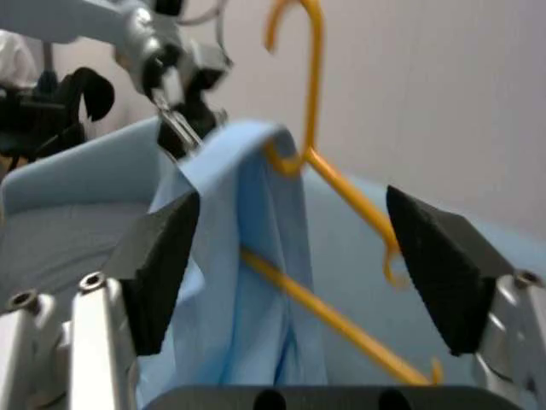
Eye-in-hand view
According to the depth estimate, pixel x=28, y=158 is 188.8 cm from the camera.
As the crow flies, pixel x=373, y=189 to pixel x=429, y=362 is 28.4 cm.
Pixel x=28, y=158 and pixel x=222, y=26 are 174.8 cm apart.
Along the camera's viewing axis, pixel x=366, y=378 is 62.7 cm out.
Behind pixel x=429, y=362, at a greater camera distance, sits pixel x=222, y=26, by 47.9 cm.
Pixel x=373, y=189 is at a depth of 62.0 cm.
